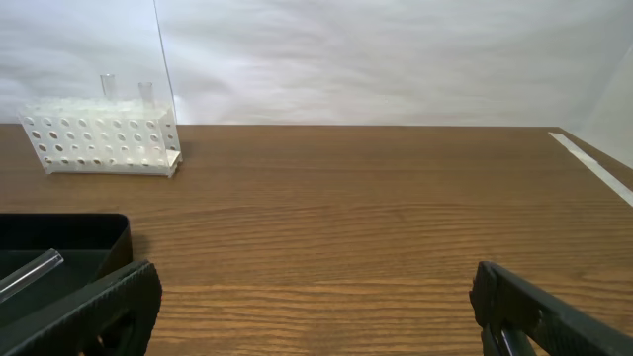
Query: Suppose you trimmed away the left half of the picture. Would most of the pale rack at pixel [93, 136] remain?
Result: no
Query: Is the pale rack at pixel [93, 136]'s pixel x-coordinate greater than half the image width?
Result: no
